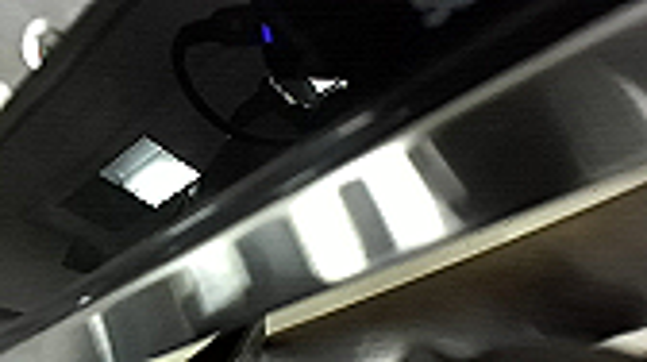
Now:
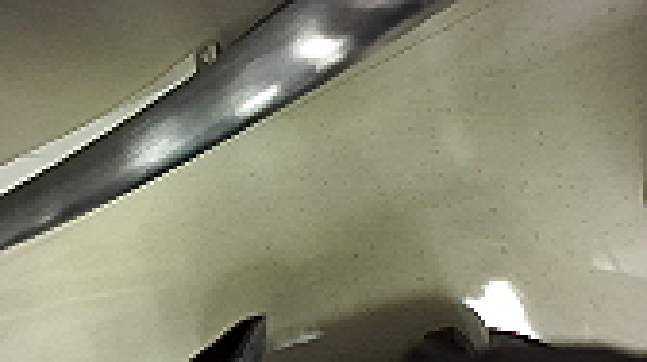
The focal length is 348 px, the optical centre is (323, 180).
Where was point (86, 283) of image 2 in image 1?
hidden
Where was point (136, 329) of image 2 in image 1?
out of view
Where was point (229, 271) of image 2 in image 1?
hidden
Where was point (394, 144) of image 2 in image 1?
hidden
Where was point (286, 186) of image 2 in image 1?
hidden
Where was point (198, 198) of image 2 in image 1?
hidden
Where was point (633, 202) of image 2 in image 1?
out of view
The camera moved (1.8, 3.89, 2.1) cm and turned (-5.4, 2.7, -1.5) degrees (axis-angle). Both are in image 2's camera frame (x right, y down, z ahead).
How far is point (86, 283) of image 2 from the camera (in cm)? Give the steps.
In image 1: hidden, so can't triangulate
Depth by eye ≈ 108.1 cm
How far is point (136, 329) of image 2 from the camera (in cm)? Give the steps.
In image 1: out of view, so can't triangulate
Depth by eye ≈ 97.3 cm
